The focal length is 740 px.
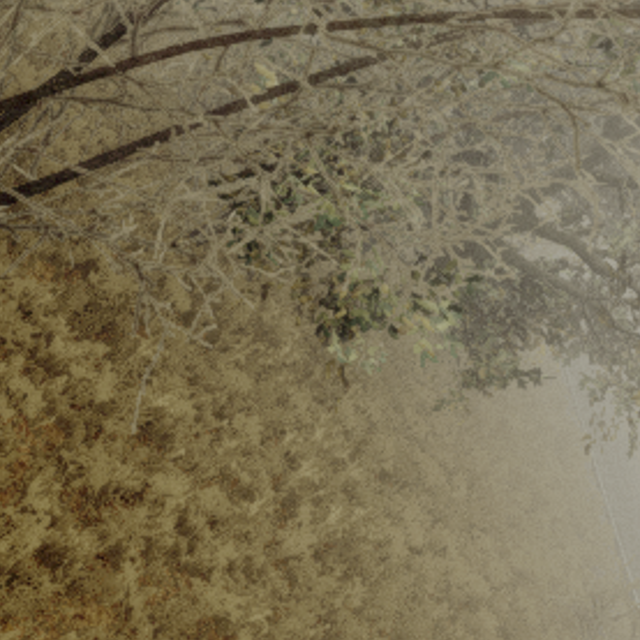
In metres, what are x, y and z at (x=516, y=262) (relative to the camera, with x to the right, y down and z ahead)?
(3.47, -1.03, 12.45)

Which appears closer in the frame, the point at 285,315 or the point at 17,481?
the point at 17,481

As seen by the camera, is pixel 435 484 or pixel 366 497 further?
pixel 435 484

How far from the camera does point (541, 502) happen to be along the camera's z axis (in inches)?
719

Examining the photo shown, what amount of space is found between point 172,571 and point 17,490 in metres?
1.82

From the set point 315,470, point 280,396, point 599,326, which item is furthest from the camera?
point 599,326

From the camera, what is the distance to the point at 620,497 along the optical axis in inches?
1100

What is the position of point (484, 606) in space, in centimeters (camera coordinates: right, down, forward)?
(299, 493, 1337)

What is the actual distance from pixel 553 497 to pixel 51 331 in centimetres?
1515

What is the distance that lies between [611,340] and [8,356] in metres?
11.1

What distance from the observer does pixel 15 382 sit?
7.40 metres

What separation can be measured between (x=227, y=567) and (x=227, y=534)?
354mm

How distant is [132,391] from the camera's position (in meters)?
8.11

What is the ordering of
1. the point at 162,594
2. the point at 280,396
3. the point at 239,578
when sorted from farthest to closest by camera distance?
the point at 280,396 → the point at 239,578 → the point at 162,594

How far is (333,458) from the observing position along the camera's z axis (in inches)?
426

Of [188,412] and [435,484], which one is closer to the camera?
[188,412]

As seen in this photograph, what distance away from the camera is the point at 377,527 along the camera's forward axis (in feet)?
35.0

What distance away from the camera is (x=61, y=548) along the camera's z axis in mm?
7061

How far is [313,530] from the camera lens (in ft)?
33.5

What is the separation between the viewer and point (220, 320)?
1091 cm

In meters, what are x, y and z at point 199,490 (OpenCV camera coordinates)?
(-1.16, 1.73, 8.46)

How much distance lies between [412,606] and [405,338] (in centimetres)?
681

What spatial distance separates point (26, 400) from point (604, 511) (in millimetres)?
22495
